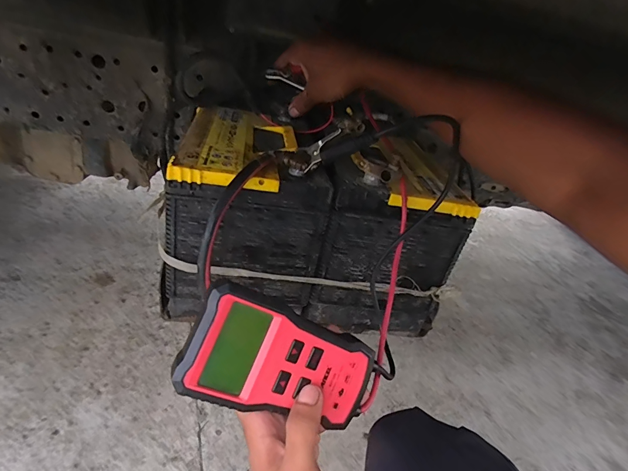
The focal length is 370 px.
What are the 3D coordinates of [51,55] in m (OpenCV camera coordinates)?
(-0.434, -0.297, 0.610)

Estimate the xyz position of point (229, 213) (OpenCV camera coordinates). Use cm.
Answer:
(-8.9, -2.3, 39.0)

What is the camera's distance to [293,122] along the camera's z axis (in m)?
0.58

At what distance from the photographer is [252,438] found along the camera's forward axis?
27.3cm

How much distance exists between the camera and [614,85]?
3.014 ft

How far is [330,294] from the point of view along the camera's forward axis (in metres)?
0.48

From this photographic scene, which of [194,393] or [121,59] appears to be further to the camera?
[121,59]

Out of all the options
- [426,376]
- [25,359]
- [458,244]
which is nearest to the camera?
[458,244]

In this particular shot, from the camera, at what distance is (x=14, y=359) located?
810 mm

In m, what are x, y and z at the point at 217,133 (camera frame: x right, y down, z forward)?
(-0.121, -0.127, 0.459)

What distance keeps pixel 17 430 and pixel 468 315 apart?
1290 mm

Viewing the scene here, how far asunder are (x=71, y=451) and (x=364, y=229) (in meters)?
0.69

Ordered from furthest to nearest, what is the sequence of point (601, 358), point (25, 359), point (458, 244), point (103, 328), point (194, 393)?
point (601, 358)
point (103, 328)
point (25, 359)
point (458, 244)
point (194, 393)

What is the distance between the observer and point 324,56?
46.2 cm

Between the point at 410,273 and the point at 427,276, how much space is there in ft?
0.07

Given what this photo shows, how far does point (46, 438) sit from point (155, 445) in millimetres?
193

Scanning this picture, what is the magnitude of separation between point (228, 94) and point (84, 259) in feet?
2.66

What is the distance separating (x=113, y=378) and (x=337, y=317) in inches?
23.89

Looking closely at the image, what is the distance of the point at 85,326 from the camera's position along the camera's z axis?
922 mm

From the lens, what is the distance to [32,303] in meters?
0.95

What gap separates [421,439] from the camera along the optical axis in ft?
1.55

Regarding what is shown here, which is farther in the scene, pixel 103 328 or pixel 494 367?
pixel 494 367

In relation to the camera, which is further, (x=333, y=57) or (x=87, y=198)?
(x=87, y=198)
